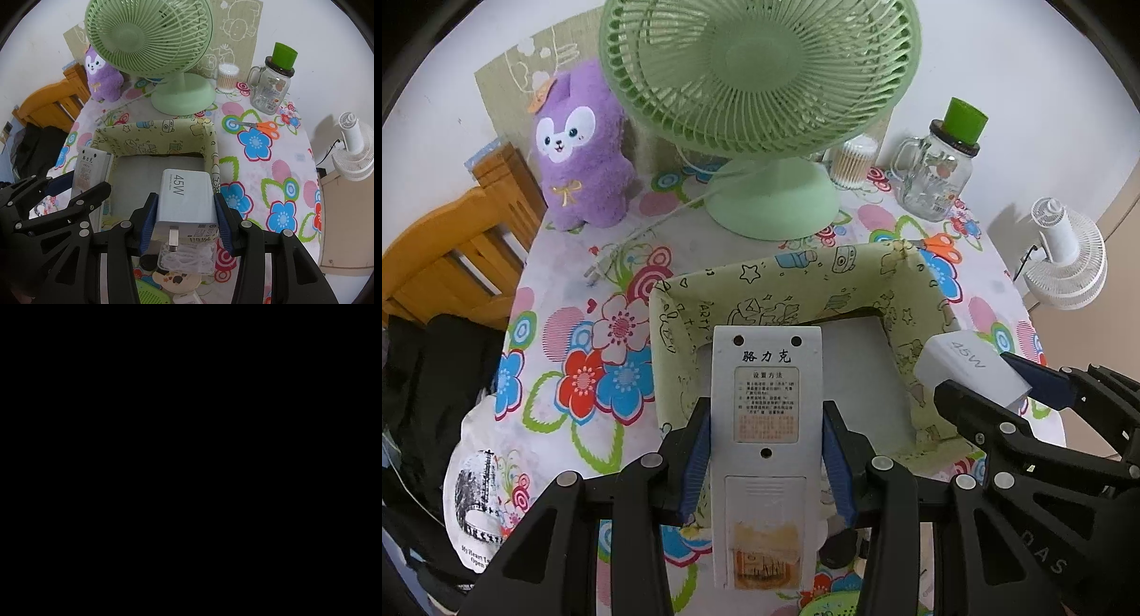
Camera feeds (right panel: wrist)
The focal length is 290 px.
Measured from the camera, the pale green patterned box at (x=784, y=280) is 19.5 centimetres away.
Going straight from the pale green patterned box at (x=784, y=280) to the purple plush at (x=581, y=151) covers 27.5 centimetres.
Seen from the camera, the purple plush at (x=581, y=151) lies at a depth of 23.0 centimetres.
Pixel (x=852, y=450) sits 8.3 centimetres from the camera.
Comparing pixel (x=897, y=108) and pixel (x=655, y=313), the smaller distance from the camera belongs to pixel (x=655, y=313).
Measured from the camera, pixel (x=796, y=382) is 10.8 centimetres away.
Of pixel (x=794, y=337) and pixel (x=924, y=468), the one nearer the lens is pixel (x=794, y=337).
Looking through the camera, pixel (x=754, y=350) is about 11.0 centimetres away.
